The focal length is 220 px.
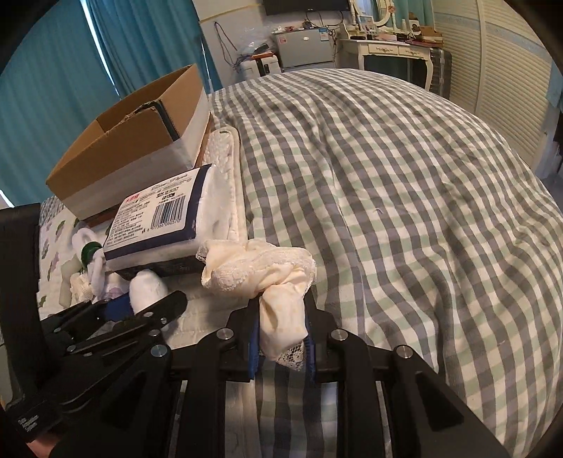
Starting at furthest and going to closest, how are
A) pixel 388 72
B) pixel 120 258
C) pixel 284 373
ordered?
pixel 388 72, pixel 120 258, pixel 284 373

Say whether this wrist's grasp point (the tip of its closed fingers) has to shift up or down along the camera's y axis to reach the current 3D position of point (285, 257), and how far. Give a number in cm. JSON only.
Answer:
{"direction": "up", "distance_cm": 2.7}

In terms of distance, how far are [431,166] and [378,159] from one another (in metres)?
0.055

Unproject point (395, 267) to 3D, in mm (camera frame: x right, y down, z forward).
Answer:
(83, 23, 140)

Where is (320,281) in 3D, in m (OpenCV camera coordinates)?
(0.026, 0.029, 0.137)

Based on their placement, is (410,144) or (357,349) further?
(410,144)

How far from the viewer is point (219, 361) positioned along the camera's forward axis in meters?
0.062

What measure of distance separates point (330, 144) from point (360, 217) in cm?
9.1

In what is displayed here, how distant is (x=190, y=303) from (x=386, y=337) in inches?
5.51

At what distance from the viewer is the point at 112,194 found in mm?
199

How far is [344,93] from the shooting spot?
0.230 m

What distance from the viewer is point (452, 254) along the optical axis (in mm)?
126

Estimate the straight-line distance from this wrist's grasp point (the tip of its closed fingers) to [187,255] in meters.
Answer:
0.069

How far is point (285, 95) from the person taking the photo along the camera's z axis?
26.9cm

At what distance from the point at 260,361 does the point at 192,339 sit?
55 mm

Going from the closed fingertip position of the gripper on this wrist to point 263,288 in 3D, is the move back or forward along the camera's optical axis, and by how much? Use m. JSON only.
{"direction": "back", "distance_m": 0.032}

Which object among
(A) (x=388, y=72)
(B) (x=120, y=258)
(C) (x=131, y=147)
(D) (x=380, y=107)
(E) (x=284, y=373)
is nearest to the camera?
(E) (x=284, y=373)

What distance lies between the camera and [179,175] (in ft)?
0.540

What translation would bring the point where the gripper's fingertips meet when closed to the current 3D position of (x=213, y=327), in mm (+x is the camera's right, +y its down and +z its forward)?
(-49, 28, 10)

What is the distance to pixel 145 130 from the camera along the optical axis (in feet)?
0.512

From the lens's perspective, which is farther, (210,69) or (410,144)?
(210,69)

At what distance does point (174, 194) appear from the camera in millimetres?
151

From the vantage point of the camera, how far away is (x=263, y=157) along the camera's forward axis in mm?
208

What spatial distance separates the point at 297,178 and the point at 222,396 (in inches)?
6.89

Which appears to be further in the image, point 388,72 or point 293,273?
point 388,72

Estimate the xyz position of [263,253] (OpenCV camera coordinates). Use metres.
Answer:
(-0.008, 0.008, 0.105)
